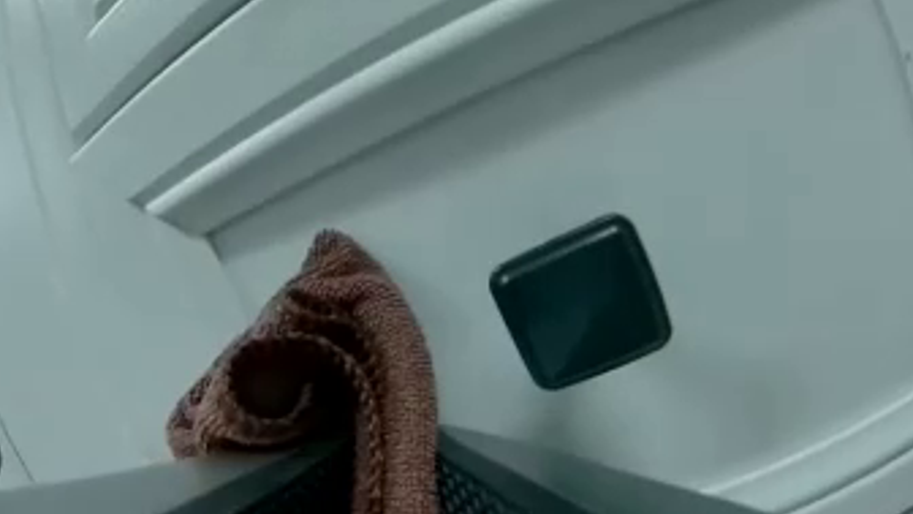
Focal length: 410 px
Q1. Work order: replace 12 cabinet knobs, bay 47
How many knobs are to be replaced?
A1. The work order says to replace 12 knobs.

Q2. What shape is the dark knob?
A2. square with rounded corners

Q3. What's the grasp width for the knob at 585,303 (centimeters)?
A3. roughly 3.2 cm

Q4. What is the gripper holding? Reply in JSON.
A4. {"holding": "brown cloth"}

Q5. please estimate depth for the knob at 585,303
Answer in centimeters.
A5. roughly 7.7 cm

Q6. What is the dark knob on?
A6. a white panel

